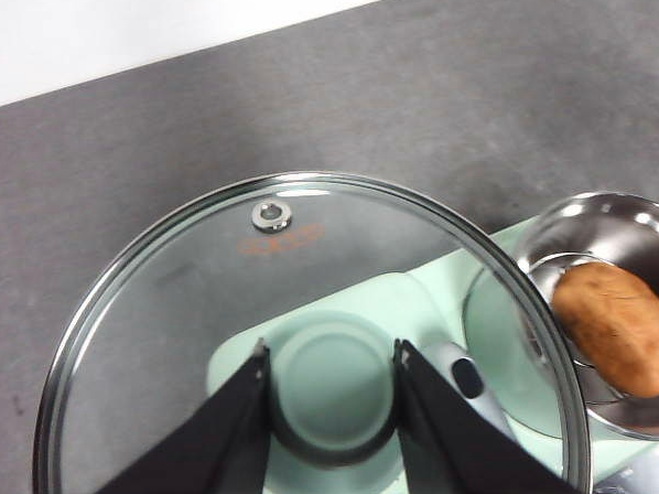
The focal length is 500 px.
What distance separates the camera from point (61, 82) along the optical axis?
486mm

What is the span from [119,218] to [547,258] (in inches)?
14.07

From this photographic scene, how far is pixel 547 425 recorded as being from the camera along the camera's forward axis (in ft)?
0.994

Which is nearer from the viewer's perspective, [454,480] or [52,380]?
[454,480]

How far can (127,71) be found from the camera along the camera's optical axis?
50.8 cm

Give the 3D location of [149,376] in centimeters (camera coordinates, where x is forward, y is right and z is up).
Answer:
(38.8, -13.8, -9.9)

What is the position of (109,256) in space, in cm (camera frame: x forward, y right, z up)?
(43.6, -19.0, -0.8)

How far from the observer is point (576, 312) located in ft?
1.092

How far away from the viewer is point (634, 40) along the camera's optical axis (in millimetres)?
583

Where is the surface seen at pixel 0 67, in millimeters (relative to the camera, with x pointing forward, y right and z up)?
(443, -290, 158)

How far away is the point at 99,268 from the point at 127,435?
0.140 meters

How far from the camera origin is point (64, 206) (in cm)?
44.9

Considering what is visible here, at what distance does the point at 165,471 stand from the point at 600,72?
2.062ft

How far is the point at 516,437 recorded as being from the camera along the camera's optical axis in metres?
0.289

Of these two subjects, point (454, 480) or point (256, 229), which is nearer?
point (454, 480)

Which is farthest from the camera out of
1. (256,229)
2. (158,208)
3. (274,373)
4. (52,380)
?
(158,208)

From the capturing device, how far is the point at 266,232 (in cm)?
18.6

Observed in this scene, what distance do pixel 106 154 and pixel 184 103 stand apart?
0.091 metres

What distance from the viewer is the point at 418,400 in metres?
0.093

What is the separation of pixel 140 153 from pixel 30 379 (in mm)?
215

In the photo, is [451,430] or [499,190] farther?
[499,190]

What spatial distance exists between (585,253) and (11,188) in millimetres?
485

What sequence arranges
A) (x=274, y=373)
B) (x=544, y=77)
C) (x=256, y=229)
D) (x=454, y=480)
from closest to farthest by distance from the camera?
(x=454, y=480)
(x=274, y=373)
(x=256, y=229)
(x=544, y=77)
